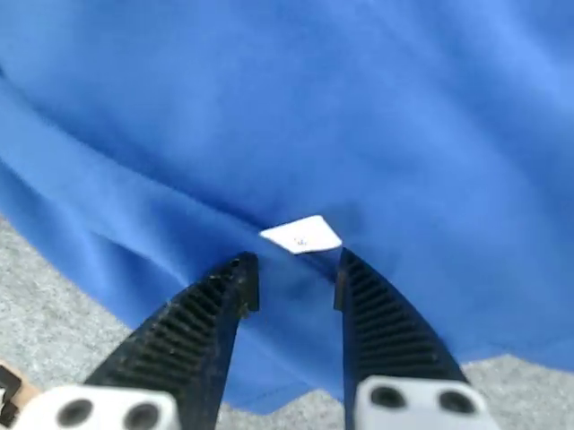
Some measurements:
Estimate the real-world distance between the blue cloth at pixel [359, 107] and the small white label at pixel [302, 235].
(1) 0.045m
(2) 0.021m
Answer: 1
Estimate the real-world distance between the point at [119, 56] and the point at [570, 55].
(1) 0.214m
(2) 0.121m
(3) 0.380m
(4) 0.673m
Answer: 2
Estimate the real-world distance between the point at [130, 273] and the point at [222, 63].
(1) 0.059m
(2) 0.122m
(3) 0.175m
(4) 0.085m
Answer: 4
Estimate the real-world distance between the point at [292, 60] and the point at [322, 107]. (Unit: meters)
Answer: 0.016m.
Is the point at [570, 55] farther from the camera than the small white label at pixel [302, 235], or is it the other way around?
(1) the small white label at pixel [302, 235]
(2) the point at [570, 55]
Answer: 1
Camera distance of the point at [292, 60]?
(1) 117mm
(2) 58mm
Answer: 1
